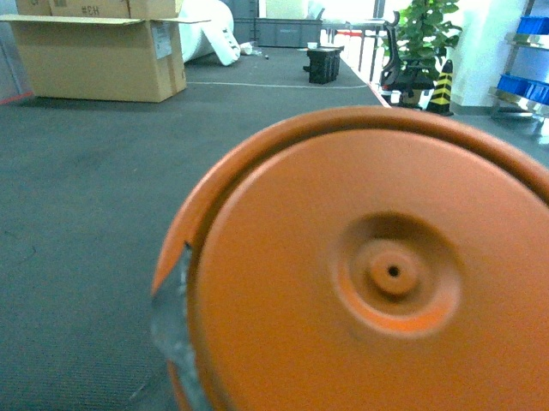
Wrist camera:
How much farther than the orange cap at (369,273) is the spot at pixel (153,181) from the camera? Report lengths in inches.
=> Approx. 22.7 in.
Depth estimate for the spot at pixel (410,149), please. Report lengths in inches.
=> Approx. 3.8 in.
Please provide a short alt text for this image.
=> Close view of a round orange object above a dark grey surface, with cardboard boxes behind.
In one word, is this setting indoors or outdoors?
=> Indoors
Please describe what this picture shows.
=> A round orange object with a recessed centre and a small hole fills the lower right foreground above a dark grey surface, with cardboard boxes, a green plant and a black-and-yellow striped cone in the background.
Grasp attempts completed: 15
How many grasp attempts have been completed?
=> 15 grasp attempts
